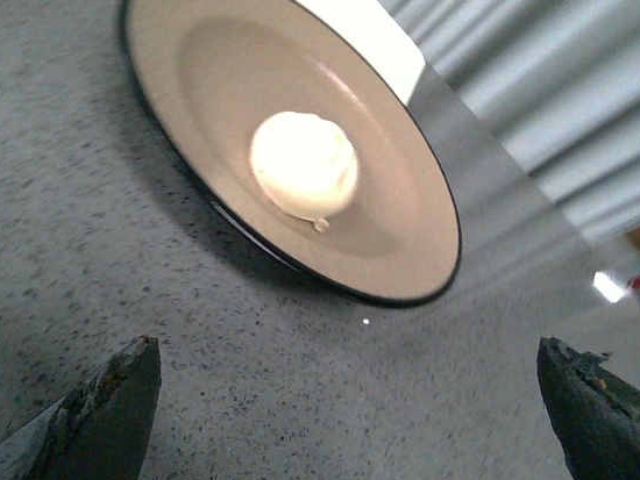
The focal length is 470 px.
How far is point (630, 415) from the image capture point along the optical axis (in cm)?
7.6

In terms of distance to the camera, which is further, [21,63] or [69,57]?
[69,57]

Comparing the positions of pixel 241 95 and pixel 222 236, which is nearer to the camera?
pixel 222 236

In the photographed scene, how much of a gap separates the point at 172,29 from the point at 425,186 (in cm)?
17.7

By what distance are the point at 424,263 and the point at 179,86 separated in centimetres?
14.9

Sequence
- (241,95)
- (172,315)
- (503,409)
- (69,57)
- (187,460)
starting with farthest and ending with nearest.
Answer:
(503,409) > (241,95) > (69,57) > (172,315) > (187,460)

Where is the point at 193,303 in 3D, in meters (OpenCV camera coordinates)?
(-0.053, 0.027, 0.192)

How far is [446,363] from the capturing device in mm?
294

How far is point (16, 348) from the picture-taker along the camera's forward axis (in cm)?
14.1

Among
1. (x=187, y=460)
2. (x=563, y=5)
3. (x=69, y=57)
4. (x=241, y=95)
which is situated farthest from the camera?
(x=563, y=5)

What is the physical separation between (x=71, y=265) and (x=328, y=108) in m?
0.201

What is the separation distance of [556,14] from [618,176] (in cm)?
24.6

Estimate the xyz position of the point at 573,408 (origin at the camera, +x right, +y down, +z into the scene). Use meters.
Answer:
(0.048, 0.032, 0.089)

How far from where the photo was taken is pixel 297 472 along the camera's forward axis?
183mm

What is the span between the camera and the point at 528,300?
43.8 cm

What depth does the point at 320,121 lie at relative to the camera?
0.219m

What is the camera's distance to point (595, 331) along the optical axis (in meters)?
0.511

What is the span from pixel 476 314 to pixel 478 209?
0.524ft

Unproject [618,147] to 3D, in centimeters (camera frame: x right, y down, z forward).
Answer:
(40.8, -12.7, 64.8)

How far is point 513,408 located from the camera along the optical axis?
1.046 ft

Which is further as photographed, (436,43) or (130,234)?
(436,43)

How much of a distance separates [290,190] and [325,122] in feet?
0.121

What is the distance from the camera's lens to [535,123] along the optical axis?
0.678m
